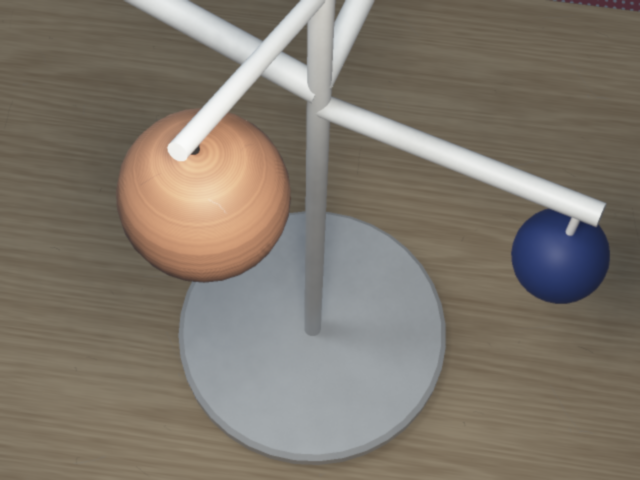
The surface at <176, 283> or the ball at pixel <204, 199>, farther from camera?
The surface at <176, 283>.
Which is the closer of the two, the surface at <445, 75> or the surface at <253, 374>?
The surface at <253, 374>.
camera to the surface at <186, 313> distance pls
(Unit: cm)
72.0 centimetres.
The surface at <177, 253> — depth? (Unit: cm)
37.9 centimetres.
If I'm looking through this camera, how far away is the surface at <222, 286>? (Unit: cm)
72.8 centimetres.
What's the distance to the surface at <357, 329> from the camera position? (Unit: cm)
71.7 centimetres.
